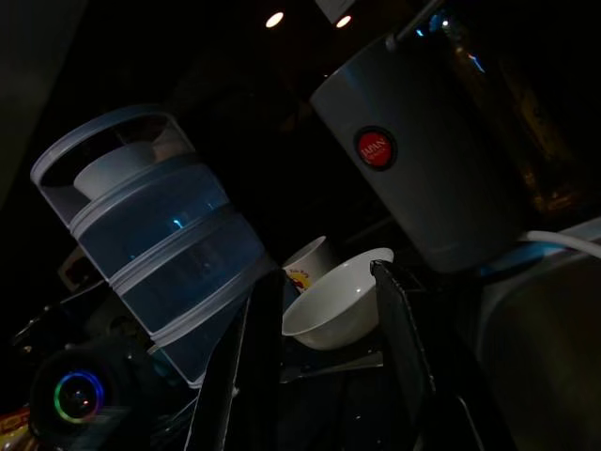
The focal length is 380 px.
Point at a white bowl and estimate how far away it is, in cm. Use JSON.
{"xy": [329, 301], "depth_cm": 50.2}
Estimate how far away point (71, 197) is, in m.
0.597
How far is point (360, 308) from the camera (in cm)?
37.3
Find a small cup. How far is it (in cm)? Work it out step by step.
Pixel: (310, 263)
Opposite edges: (291, 278), (330, 250)
Apparent span = sqrt((330 - 291)**2 + (278 - 250)**2) = 48 px
Real span ~ 7.6 cm
Depth = focal length * real span / apparent span = 380 * 7.6 / 48 = 60.2 cm
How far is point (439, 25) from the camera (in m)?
0.381
